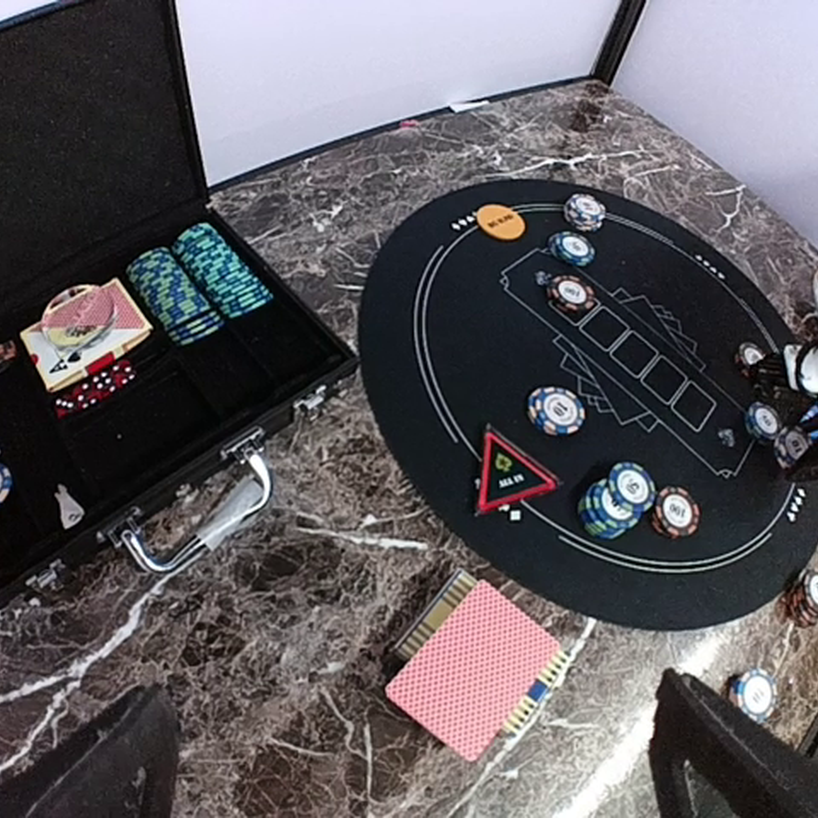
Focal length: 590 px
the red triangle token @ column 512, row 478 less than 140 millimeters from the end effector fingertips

no

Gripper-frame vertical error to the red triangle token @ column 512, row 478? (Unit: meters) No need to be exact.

down: 0.12 meters

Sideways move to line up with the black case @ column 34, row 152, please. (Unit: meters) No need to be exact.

left: 0.27 meters

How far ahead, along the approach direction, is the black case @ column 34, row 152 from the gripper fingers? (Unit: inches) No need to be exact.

approx. 12 inches

